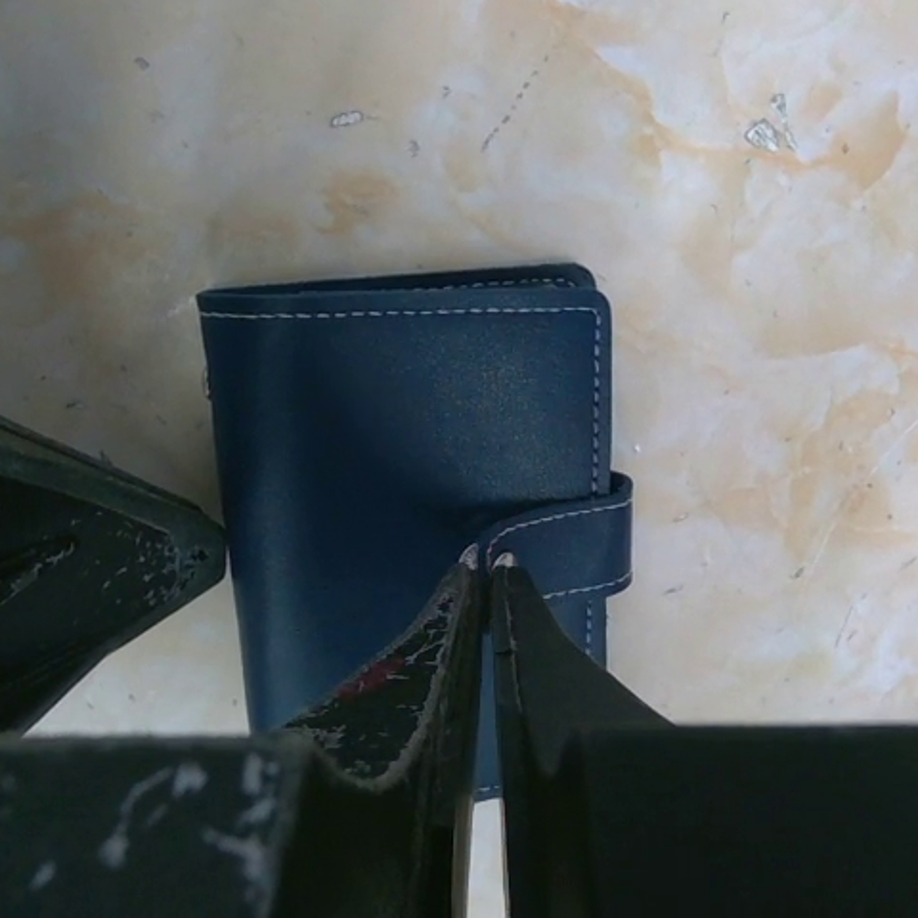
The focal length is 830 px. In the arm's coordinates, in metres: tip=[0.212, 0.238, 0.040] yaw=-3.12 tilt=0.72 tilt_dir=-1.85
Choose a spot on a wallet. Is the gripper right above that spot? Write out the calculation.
Wallet: at (412, 391)
Where the gripper would land: (476, 561)
Offset right in the picture ~ -0.012 m
Offset up in the picture ~ 0.033 m
Picture right, in the arm's axes = (cos(yaw), sin(yaw)) = (cos(-3.12), sin(-3.12)) = (-1.000, -0.022)
Picture up, in the arm's axes = (-sin(yaw), cos(yaw)) = (0.022, -1.000)
Move = offset right * picture right + offset up * picture up = -0.012 * (-1.000, -0.022) + 0.033 * (0.022, -1.000) = (0.013, -0.033) m
New position = tip + move = (0.212, 0.238) + (0.013, -0.033) = (0.225, 0.205) m
Distance to move = sqrt(0.013**2 + (-0.033)**2) = 0.035 m
Lined up (within 0.02 m)? 0.035 >= 0.02, so no
